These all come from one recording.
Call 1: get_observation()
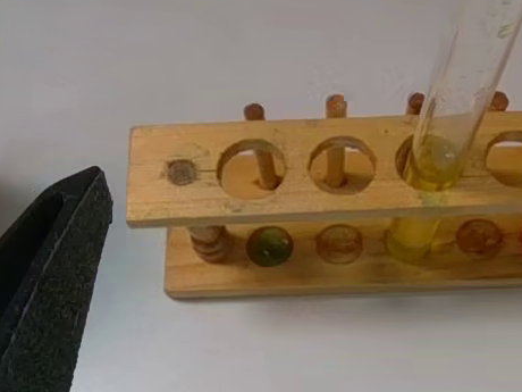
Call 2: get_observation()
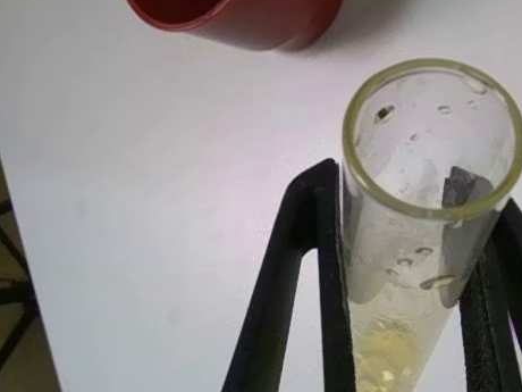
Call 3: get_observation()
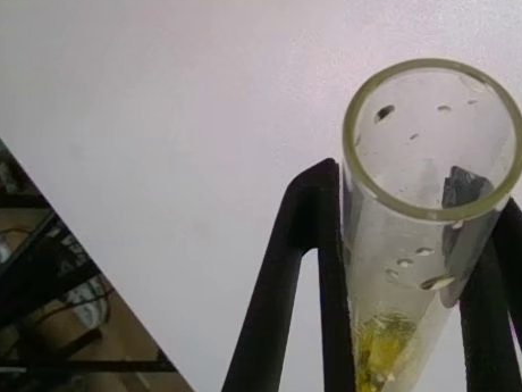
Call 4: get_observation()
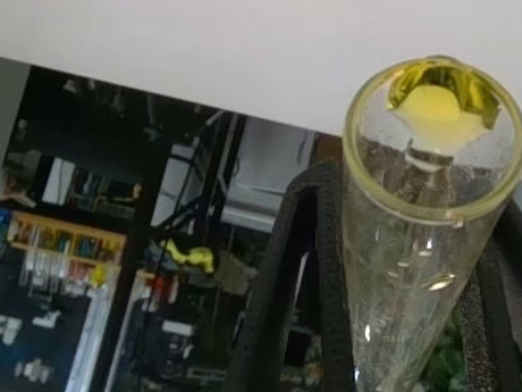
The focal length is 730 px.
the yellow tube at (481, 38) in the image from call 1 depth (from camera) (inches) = 6.6
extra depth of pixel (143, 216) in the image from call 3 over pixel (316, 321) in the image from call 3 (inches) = 2.7
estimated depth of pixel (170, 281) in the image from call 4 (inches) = 89.1
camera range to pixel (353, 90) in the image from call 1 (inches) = 14.4
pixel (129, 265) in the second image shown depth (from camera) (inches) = 18.9
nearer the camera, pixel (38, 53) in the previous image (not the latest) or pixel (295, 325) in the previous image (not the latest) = pixel (295, 325) in the previous image (not the latest)
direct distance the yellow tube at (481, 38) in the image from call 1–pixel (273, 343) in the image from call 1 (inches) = 7.1
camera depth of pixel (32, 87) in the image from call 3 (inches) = 18.4
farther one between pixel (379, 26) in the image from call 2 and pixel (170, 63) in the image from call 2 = pixel (170, 63) in the image from call 2
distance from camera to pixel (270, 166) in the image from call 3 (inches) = 13.9
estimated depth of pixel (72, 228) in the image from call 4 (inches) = 88.4
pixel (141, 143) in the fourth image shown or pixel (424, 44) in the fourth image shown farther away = pixel (141, 143) in the fourth image shown
